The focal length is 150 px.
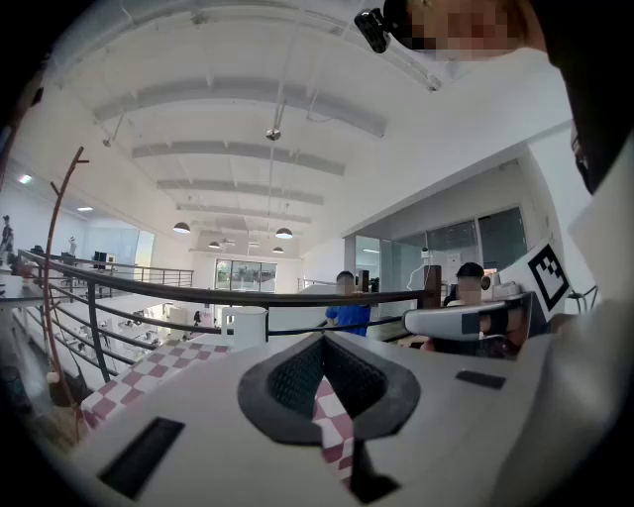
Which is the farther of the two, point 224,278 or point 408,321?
point 224,278

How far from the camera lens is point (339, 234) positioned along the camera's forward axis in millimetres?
3659

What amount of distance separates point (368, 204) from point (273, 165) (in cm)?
243.4

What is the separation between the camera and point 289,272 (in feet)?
21.168

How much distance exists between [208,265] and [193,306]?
234.1 cm

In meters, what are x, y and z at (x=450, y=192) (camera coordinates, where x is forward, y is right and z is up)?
(2.346, 2.677, 1.298)

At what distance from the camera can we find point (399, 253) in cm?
431.6

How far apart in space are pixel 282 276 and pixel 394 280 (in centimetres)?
448.9

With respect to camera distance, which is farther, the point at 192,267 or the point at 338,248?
the point at 192,267

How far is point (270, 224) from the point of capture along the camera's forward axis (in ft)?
19.845

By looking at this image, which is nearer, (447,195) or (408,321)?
(408,321)

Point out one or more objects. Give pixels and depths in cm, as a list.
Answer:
- kettle [245, 328]: 53.0 cm

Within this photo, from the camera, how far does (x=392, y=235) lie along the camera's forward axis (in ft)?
13.367

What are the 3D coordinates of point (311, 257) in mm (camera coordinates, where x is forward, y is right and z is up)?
(6067, -324, -92)

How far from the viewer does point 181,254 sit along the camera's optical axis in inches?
186.48

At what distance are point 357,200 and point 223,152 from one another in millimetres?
3127

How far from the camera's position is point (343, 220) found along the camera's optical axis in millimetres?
3460

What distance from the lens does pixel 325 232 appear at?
14.976 feet
